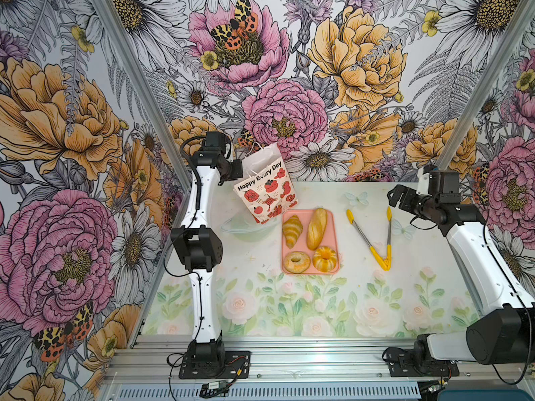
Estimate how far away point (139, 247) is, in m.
0.901
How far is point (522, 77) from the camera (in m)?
0.773
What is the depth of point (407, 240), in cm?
104.1
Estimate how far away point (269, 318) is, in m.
0.845
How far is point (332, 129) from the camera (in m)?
1.053
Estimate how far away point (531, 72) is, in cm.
74.0
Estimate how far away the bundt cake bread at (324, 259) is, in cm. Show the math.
Edges: (324, 245), (324, 273)
Physical span ≈ 10.0 cm
Span in the image = 273 − 245 = 28 px
Focal length ≈ 260 px
Distance = focal length × physical span ÷ span in the image = 260 × 10.0 ÷ 28 = 92.9 cm
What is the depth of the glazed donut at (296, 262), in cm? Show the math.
Edges: (283, 262), (310, 262)
Physical span ≈ 9.7 cm
Span in the image = 310 − 283 = 27 px
Distance = focal length × physical span ÷ span in the image = 260 × 9.7 ÷ 27 = 93.4 cm
